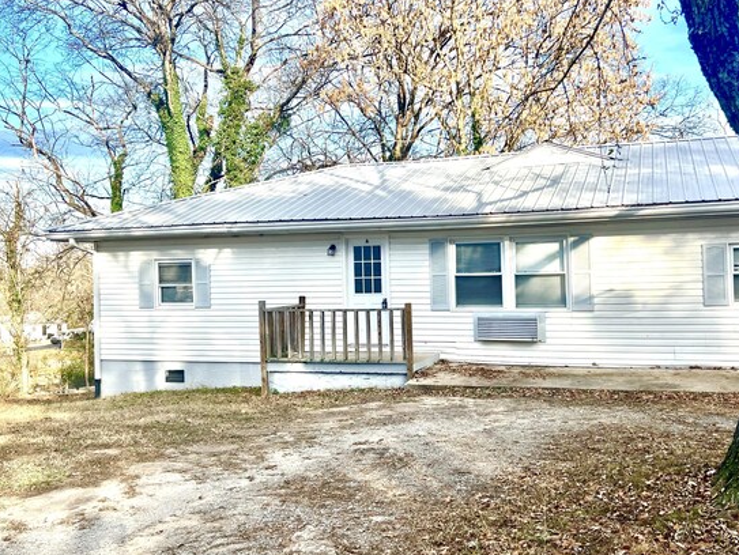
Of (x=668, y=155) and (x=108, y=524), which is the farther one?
(x=668, y=155)

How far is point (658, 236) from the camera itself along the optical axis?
949cm

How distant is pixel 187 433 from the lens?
7.05m

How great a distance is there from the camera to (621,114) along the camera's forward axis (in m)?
17.7

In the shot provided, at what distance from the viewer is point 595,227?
31.9 ft

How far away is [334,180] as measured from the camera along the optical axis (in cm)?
1378

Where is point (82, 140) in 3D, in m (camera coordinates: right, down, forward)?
(-9.06, -4.32, 20.73)

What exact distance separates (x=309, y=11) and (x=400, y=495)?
20389 mm

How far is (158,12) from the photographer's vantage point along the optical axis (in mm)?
19980

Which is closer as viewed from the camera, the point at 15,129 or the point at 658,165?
the point at 658,165

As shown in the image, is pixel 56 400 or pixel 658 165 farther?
pixel 56 400

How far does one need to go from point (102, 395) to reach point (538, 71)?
10.0m

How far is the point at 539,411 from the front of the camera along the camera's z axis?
7214 millimetres

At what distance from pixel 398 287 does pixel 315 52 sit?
38.0ft

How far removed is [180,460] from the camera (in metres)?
5.80

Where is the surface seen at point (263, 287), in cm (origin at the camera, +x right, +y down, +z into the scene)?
(-186, 18, 1146)

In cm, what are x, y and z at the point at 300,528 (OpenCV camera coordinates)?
(-41, 149, 390)

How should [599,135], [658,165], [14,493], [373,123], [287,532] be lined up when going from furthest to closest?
[373,123], [599,135], [658,165], [14,493], [287,532]

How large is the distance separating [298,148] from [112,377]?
38.7 ft

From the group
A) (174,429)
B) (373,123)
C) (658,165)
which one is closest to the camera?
(174,429)

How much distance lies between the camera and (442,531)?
369 centimetres

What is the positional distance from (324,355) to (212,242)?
3285 millimetres

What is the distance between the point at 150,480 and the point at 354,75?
16637 millimetres
